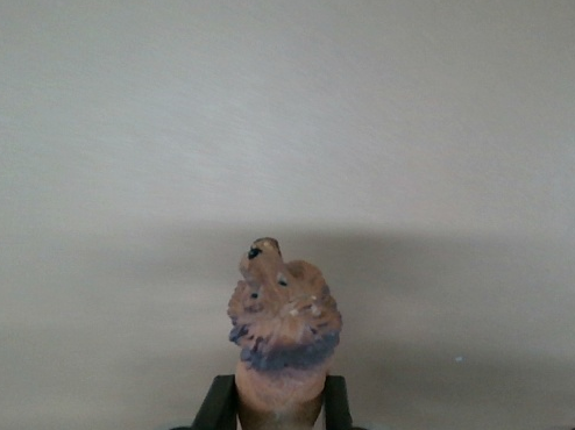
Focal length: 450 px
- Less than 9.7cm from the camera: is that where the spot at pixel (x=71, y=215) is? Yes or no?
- no
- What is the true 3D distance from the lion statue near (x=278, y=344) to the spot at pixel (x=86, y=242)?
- 15.9cm
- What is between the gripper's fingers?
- A small animal figurine
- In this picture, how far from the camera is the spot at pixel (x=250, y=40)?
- 23.3cm
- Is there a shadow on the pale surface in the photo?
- Yes, there is
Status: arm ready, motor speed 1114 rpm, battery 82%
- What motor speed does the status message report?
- 1114 rpm
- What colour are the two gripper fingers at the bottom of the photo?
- Black
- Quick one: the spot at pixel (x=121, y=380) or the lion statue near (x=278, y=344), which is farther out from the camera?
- the spot at pixel (x=121, y=380)
